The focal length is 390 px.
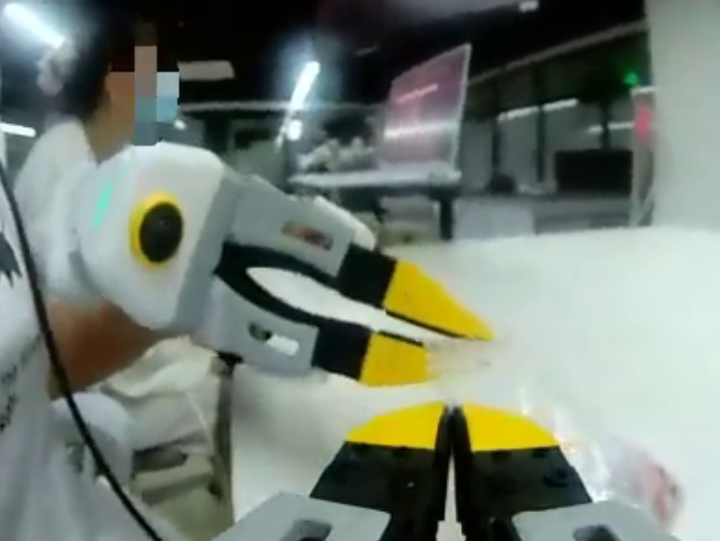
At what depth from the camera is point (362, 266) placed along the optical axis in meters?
0.16

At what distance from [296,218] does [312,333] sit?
0.05 metres

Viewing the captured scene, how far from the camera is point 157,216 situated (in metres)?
0.13

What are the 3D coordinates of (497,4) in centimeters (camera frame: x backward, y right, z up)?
(-54.5, 22.7, 47.4)

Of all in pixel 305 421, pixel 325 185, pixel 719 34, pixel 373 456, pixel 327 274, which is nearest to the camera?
pixel 373 456

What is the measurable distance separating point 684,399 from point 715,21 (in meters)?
3.26

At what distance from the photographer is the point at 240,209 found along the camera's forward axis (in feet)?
0.55

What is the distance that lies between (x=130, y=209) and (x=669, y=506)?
0.24m

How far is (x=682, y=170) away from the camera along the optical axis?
2120 mm

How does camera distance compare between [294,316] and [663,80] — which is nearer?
[294,316]

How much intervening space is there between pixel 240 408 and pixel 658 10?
3642mm

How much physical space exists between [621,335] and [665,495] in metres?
0.20

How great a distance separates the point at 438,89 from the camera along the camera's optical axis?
714mm

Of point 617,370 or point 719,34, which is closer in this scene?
point 617,370

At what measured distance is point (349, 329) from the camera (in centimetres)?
15.8

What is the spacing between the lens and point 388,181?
662 mm

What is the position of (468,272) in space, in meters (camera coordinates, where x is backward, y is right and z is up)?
(-0.524, 0.148, -0.004)

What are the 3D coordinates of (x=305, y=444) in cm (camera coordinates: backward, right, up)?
(-18.5, -3.1, -8.9)

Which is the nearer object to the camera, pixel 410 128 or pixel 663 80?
pixel 410 128

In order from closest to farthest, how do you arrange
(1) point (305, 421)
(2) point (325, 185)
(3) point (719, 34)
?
(1) point (305, 421) < (2) point (325, 185) < (3) point (719, 34)

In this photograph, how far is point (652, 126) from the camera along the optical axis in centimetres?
227.7

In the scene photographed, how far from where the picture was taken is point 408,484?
7.6cm

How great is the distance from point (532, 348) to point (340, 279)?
0.623 ft
